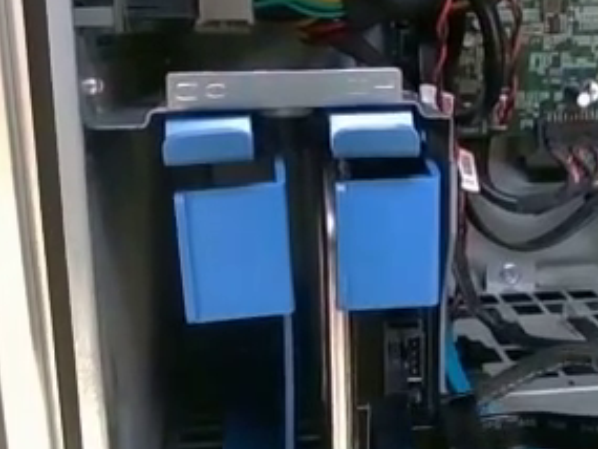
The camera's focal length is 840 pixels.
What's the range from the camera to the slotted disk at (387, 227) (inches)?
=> About 6.3 in
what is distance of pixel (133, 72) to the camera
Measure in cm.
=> About 17.1 cm
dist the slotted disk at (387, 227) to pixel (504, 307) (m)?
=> About 0.142 m
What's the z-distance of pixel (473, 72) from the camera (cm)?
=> About 26.1 cm
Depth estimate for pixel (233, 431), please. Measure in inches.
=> About 10.4 in
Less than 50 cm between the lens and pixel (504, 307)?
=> Yes
